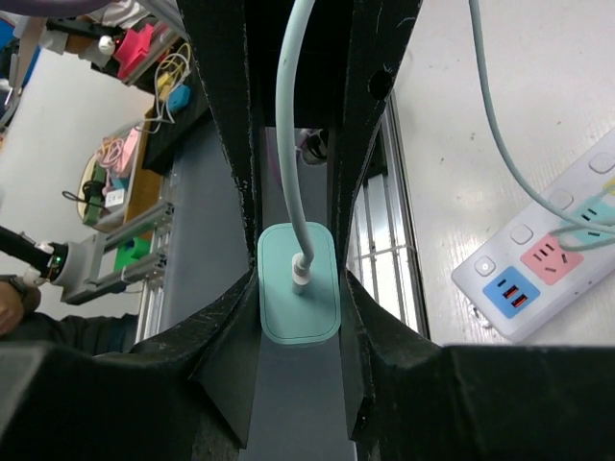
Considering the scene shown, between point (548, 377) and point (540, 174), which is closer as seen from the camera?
point (548, 377)

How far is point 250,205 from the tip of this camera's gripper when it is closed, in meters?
0.03

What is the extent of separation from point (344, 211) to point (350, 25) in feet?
0.21

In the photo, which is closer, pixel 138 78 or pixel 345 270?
pixel 345 270

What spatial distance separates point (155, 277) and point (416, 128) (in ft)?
1.91

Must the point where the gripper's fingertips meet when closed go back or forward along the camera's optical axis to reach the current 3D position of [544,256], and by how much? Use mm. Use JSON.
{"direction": "forward", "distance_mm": 165}

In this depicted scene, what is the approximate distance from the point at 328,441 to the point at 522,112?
416mm

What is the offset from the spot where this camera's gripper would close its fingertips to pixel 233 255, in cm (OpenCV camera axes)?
(-13.2, 2.7, 48.3)

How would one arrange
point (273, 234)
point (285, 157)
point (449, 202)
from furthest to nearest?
point (449, 202) → point (273, 234) → point (285, 157)

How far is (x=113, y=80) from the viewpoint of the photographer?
5.440ft

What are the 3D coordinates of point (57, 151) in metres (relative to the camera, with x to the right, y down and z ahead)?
(-1.154, -0.346, 1.668)

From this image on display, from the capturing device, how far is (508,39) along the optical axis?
44.0 centimetres

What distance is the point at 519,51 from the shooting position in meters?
0.43

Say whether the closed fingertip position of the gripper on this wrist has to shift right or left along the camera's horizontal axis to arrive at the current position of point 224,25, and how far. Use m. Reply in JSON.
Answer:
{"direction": "left", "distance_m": 0.022}

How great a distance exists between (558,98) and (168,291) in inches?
26.90

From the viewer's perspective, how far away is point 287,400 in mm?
467

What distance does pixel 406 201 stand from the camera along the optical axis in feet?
1.50

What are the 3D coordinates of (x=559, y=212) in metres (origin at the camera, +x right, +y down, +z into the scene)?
(0.204, -0.013, 0.312)

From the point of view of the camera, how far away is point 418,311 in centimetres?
39.8

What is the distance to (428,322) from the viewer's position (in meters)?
0.39

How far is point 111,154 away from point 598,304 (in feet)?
4.49

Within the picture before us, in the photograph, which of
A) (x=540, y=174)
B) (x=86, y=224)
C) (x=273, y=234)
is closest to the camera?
(x=273, y=234)

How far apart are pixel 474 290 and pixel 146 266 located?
646 millimetres

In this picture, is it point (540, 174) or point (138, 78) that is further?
point (138, 78)

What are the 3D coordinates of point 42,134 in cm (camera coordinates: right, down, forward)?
(-129.7, -44.6, 177.5)

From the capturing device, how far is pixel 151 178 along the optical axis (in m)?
1.12

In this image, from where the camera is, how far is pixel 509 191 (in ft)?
1.25
